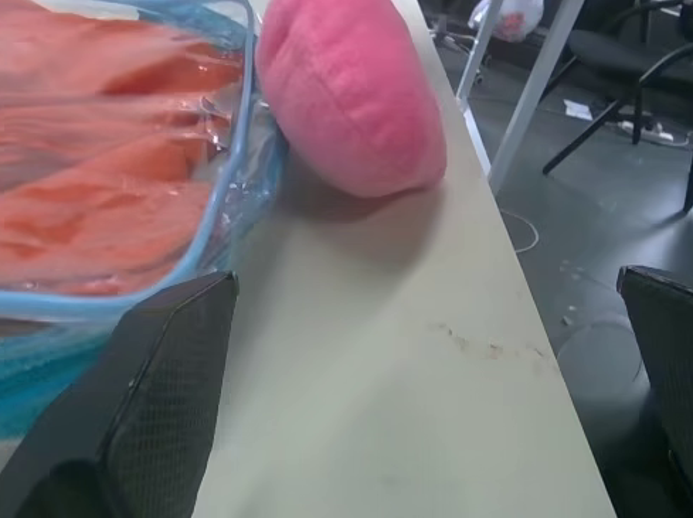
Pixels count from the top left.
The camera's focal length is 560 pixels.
The estimated depth of pixel (268, 479) from the camera is 0.13 meters.
Going straight from pixel (197, 85) to pixel (403, 197) covers 0.09 meters.
From where the picture was taken, pixel (136, 41) is about 0.22 meters away.
